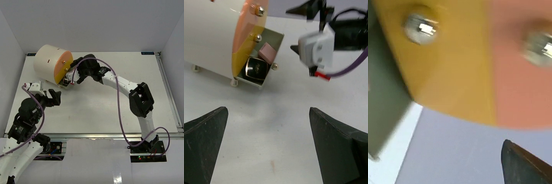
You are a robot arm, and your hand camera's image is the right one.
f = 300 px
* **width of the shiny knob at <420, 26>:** 2.1 centimetres.
